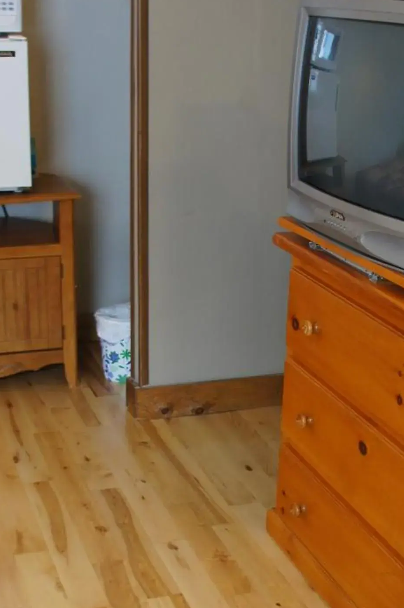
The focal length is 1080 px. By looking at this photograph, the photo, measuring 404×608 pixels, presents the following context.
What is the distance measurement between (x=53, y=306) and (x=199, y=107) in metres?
0.90

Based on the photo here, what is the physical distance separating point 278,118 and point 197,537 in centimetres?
144

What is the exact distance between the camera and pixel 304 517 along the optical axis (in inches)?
109

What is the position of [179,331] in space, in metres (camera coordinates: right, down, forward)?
(-0.08, 0.10, 3.71)

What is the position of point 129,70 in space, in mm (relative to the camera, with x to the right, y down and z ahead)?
(-261, -844, 4025)

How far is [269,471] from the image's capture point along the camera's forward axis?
11.0 feet

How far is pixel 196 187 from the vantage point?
3598 millimetres

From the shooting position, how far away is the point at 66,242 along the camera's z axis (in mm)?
3837

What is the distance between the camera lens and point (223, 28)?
3492mm

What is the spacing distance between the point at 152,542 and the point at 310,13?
144 cm

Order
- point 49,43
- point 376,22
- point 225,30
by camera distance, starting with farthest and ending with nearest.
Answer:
point 49,43, point 225,30, point 376,22

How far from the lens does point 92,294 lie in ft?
14.7

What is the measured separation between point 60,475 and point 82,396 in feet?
2.10

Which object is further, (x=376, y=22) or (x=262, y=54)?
(x=262, y=54)

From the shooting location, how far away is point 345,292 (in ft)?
8.07

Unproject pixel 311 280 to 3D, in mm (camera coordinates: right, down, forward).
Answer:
(267, -58, 2622)

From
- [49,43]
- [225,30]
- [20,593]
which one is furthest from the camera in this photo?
[49,43]

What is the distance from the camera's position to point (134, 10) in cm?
339

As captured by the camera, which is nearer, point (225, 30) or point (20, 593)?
point (20, 593)

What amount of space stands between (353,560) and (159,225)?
58.3 inches

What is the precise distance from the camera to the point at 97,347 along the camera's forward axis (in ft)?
14.4

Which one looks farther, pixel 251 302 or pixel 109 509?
pixel 251 302

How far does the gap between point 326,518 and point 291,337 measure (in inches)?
18.6
